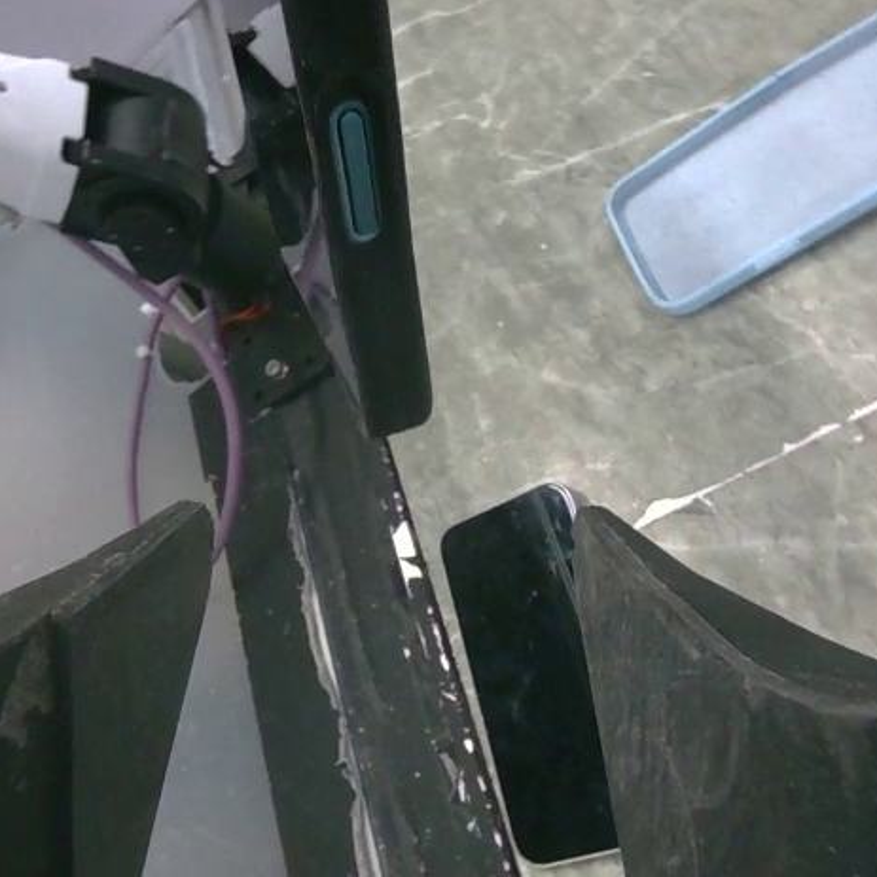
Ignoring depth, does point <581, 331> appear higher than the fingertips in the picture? Yes.
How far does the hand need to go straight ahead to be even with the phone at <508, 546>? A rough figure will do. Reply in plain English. That'd be 11 cm.
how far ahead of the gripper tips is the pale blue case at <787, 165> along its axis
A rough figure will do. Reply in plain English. Roughly 22 cm ahead of the tips.
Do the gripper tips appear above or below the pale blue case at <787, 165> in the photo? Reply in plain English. In the photo, the gripper tips are below the pale blue case at <787, 165>.
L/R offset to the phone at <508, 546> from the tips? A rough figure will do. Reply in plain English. Approximately 4 cm to the right.
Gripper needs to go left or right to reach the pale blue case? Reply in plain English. It's right for the pale blue case.
